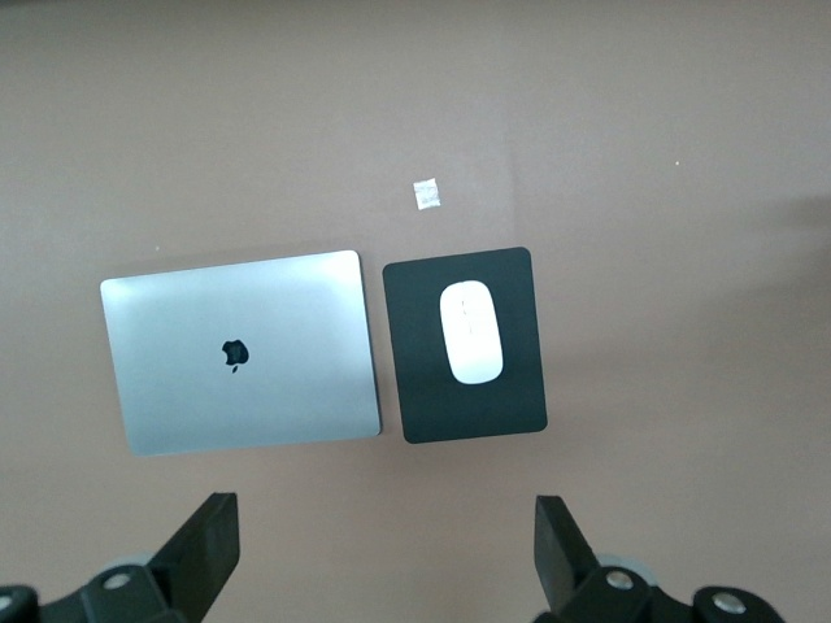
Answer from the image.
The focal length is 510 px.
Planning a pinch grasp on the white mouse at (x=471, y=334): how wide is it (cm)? About 5.9 cm.
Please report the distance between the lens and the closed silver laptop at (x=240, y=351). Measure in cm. About 57.3 cm.
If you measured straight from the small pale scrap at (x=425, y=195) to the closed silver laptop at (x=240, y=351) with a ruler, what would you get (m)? About 0.272 m.
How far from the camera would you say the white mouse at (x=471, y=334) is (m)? About 0.562 m.
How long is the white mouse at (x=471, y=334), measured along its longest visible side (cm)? About 11.5 cm.
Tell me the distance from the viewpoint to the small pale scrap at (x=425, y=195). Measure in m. About 0.551 m.
